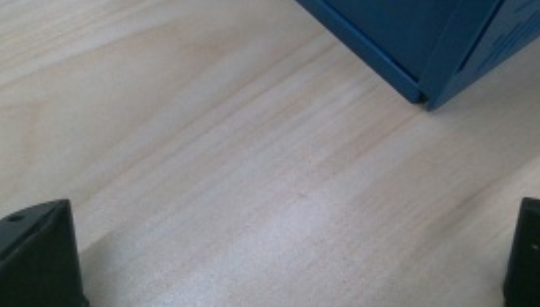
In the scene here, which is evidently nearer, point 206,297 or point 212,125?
point 206,297

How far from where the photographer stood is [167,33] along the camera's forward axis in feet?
0.44

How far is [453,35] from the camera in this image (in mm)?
102

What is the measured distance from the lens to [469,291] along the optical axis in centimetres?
9.8

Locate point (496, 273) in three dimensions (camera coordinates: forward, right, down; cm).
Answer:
(10.1, 5.1, 2.7)

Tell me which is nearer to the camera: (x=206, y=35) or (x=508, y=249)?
(x=508, y=249)

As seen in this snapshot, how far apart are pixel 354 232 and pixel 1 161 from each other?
3.58 inches

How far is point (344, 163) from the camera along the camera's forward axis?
0.11m

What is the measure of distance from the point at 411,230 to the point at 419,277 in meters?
0.01

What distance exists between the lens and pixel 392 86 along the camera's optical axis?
12.7 cm

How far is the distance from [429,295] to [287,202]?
0.125ft

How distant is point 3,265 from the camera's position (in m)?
0.06

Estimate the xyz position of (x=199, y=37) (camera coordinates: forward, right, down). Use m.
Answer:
(0.135, -0.021, -0.035)

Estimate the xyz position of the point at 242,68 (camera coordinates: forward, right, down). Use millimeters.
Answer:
(129, -8, -24)

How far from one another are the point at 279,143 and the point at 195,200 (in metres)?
0.03

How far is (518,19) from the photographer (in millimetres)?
109

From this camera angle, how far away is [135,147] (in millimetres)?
114

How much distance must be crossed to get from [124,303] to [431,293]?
68 mm

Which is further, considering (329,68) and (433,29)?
(329,68)

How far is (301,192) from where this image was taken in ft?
0.36

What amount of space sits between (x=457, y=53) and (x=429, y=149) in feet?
0.08

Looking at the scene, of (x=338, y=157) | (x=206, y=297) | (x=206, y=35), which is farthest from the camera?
(x=206, y=35)

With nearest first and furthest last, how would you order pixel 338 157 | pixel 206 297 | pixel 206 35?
pixel 206 297
pixel 338 157
pixel 206 35
